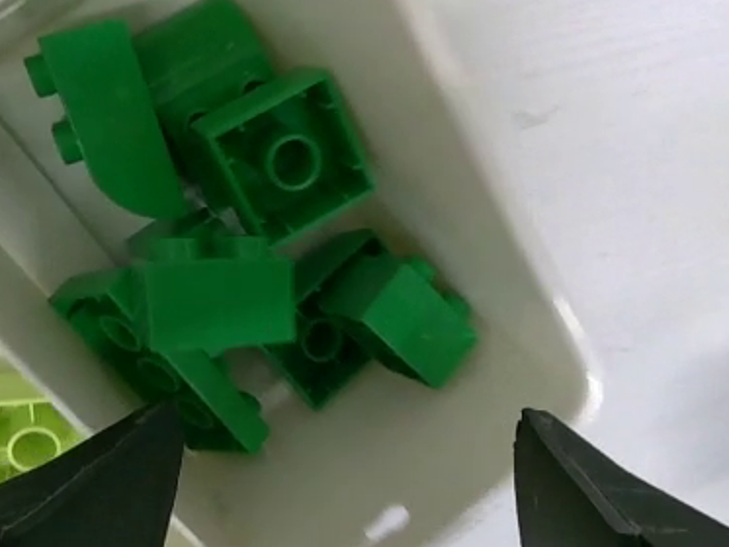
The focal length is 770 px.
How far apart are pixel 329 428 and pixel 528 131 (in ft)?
0.39

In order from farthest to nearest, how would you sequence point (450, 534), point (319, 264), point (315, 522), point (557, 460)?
point (319, 264)
point (315, 522)
point (450, 534)
point (557, 460)

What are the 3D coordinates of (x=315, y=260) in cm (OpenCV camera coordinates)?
(-1.4, -0.3, 22.4)

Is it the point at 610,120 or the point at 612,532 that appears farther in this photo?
the point at 610,120

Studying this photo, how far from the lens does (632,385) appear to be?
30.7 cm

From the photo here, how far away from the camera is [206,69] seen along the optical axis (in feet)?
0.63

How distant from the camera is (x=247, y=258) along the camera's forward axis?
17.2 centimetres

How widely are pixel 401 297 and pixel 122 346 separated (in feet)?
0.24

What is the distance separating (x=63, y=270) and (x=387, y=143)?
9.7 centimetres

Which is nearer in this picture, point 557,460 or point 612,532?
point 612,532

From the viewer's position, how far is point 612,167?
0.903 feet

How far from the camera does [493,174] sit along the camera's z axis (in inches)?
6.10

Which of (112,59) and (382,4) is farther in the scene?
(112,59)

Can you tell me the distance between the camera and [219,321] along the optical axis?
0.17 m

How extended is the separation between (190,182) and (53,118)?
1.66 inches

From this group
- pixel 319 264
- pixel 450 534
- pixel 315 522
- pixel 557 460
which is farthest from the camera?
pixel 319 264

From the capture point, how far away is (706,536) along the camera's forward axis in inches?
3.21

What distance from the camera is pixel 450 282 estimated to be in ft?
0.69

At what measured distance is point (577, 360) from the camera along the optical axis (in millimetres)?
177

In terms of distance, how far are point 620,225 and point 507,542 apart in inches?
5.27

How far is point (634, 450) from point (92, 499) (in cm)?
26.5

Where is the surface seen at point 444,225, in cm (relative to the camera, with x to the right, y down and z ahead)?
(2.0, -1.1, 18.9)

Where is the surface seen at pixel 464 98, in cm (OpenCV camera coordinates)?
(1.9, -3.3, 14.9)
